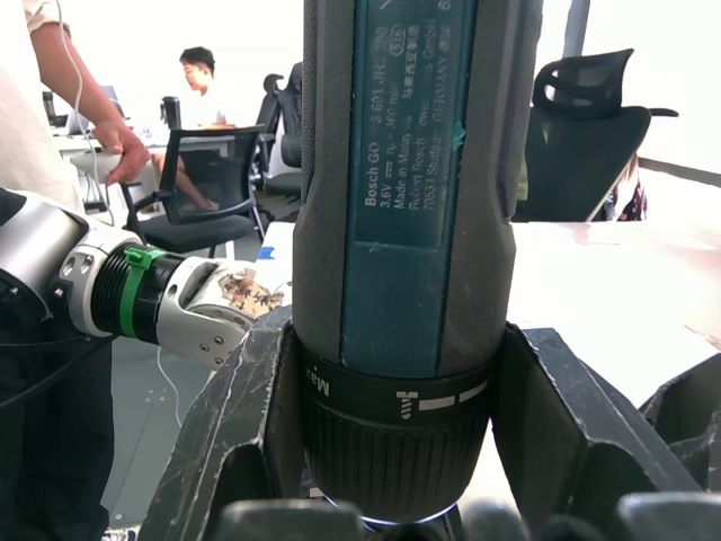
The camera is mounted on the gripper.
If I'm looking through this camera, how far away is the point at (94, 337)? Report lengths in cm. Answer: 27.4 centimetres
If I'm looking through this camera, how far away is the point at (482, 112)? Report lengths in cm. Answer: 6.1 centimetres
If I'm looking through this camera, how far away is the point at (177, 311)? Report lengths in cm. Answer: 23.6 centimetres
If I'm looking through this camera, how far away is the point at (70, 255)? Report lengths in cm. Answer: 24.8 centimetres
